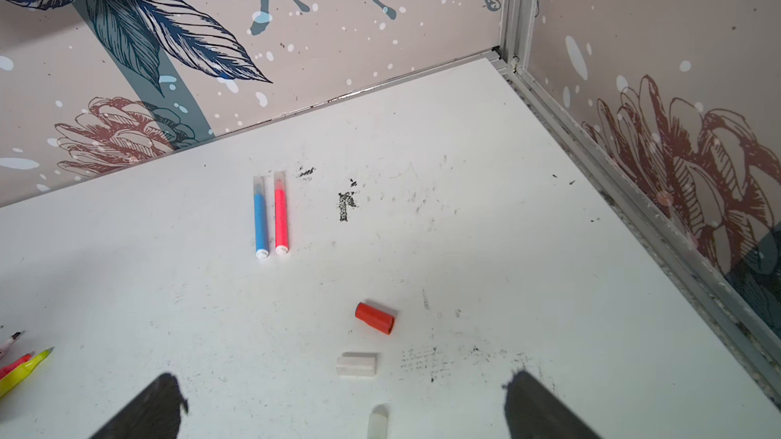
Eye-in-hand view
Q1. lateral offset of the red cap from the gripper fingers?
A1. Right 3.7 cm

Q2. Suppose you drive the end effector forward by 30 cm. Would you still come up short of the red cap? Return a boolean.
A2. False

